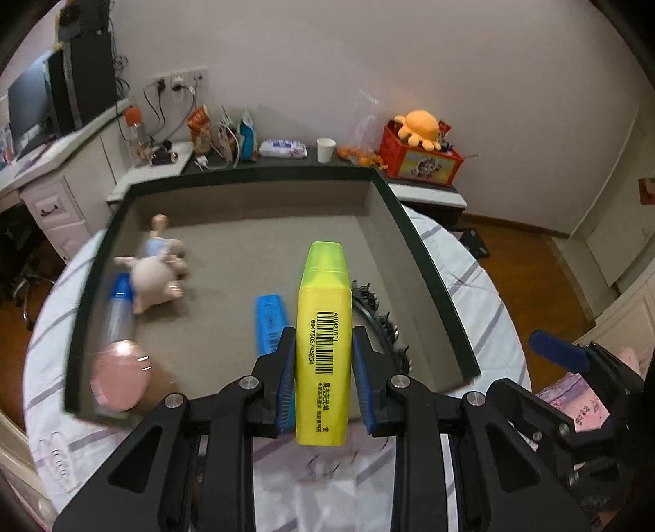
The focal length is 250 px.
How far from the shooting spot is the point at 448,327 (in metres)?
0.157

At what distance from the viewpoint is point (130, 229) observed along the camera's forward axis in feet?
0.716

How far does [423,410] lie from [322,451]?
0.416 ft

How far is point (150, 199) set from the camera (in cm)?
22.3

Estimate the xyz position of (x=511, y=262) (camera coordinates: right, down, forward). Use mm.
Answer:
(1353, -48, 1420)

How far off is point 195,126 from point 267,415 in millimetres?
1051

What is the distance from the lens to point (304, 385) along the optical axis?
0.101 metres

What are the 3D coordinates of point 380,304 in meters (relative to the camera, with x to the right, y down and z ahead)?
(0.053, 0.032, 0.225)

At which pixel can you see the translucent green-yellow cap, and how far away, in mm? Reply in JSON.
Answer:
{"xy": [325, 255], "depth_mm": 137}

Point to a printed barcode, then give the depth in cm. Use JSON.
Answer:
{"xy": [323, 351], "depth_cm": 10.5}

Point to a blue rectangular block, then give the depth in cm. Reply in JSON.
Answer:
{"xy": [269, 323], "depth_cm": 18.8}

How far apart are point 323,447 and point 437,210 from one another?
3.387ft

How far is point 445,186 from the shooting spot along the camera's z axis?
101.0cm

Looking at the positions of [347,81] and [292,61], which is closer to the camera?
[292,61]

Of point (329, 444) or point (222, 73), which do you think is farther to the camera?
point (222, 73)

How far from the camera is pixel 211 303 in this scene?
0.206 metres

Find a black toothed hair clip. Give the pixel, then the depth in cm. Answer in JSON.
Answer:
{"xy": [378, 315], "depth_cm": 21.2}

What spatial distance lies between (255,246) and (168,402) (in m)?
0.199

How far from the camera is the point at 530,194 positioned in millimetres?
1332

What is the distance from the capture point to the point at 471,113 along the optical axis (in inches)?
35.76

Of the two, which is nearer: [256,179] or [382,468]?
[382,468]
